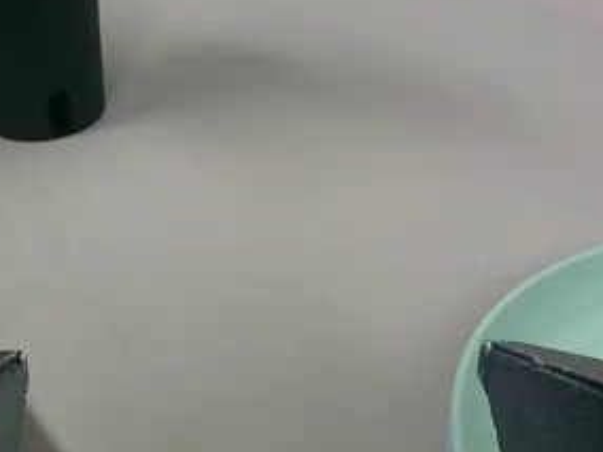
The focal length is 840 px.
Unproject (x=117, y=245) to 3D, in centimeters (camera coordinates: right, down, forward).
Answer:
(-6.6, 0.7, 29.5)

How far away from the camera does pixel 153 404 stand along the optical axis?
228 millimetres

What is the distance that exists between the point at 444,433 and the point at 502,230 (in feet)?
0.33

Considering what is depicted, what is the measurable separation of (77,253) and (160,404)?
8.4 centimetres

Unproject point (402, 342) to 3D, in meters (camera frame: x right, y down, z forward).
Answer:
(0.029, 0.035, 0.253)

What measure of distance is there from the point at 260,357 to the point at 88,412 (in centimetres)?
5.3

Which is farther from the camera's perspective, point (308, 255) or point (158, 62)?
point (158, 62)

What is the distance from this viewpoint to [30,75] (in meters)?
0.34

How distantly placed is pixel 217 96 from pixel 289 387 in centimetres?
19.8

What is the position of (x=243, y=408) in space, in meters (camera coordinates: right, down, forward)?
(-0.016, 0.050, 0.228)

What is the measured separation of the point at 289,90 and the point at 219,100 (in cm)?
3.4

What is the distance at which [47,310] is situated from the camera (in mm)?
263

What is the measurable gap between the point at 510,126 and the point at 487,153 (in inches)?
1.06

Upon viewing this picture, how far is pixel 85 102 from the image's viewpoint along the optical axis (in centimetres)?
36.1

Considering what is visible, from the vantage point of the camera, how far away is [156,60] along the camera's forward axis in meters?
0.43

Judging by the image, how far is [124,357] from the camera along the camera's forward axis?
24.5 centimetres

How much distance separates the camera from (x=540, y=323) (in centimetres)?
23.7

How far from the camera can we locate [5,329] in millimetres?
254

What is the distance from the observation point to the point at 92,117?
36.9cm
